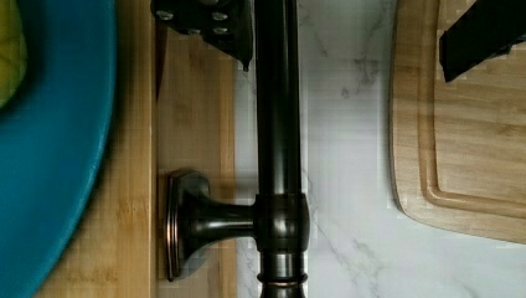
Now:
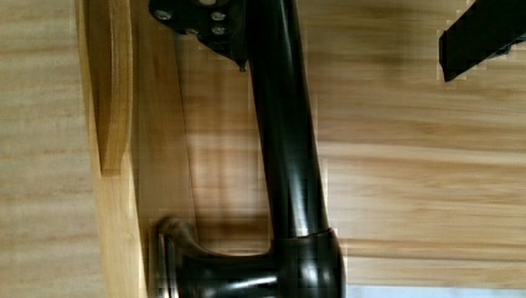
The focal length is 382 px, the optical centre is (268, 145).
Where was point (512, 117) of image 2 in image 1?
out of view
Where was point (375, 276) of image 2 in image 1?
out of view
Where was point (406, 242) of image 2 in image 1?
out of view
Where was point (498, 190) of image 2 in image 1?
out of view
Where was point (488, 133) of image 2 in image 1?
out of view
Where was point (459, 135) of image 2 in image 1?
out of view
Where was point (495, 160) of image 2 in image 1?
out of view
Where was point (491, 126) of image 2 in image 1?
out of view
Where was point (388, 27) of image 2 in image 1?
out of view
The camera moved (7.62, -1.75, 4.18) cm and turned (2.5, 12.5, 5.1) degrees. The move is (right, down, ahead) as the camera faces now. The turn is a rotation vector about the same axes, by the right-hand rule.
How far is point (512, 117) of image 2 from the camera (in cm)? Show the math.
In image 1: out of view, so can't triangulate
Depth ≈ 22.1 cm
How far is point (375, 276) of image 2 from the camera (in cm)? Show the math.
In image 1: out of view, so can't triangulate
Depth ≈ 21.5 cm
